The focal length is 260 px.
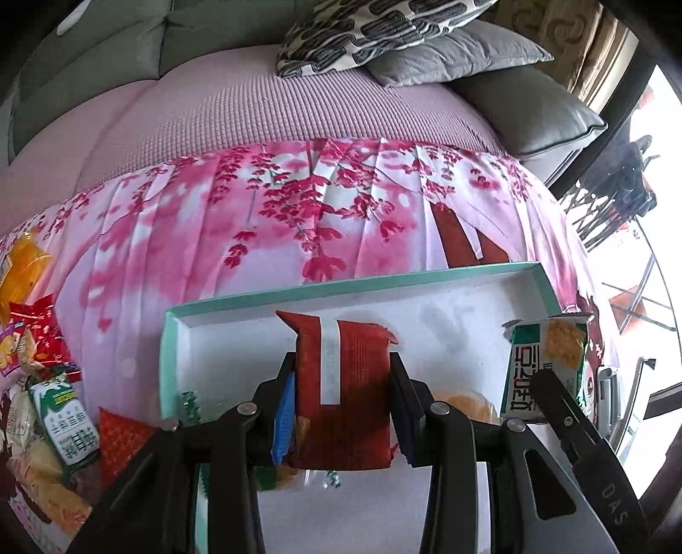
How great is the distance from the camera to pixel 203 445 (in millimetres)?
63

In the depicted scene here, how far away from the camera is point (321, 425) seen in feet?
0.314

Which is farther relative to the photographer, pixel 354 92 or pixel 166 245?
pixel 354 92

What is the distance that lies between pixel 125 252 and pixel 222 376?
5.49 inches

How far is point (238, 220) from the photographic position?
18.8 centimetres

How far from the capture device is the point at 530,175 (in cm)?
30.3

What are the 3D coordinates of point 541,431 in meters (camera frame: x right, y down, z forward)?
(0.166, 0.114, 0.145)

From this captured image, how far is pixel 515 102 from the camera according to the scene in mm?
302

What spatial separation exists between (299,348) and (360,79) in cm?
41.2

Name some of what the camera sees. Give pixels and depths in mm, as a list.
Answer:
- shallow teal-rimmed box (341, 286): 150 mm
- pink floral sheet (255, 222): 189 mm
- dark red snack packet (345, 383): 101 mm

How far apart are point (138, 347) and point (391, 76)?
465mm

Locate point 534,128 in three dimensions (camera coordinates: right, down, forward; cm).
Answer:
(34.7, -29.3, 29.7)

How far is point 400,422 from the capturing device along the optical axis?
0.271 ft

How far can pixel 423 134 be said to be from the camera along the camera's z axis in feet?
0.945

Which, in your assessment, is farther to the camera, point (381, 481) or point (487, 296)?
point (487, 296)

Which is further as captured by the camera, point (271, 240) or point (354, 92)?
point (354, 92)

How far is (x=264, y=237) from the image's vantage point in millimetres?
184

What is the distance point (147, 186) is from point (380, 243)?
9.29 inches
